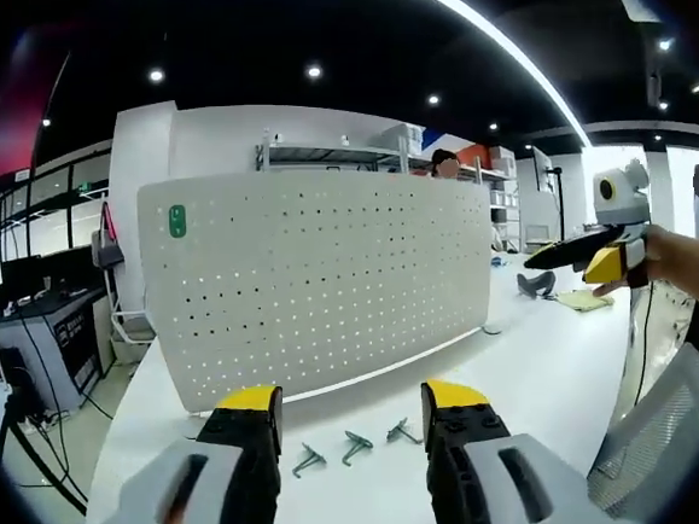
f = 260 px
Euclidean distance the surface at (362, 261) to the surface at (326, 118) - 3.04 meters.
distance the surface at (454, 75) to the surface at (461, 92) - 0.44 meters.
depth of the surface at (362, 261) - 0.42 meters.
the surface at (322, 459) → the surface at (243, 176) length - 0.39 meters.
the surface at (243, 176) camera distance - 0.32 meters.
more distant of the surface at (326, 118) / the surface at (322, 459) - The surface at (326, 118).
camera-to-surface at (461, 92) distance - 2.82 meters.
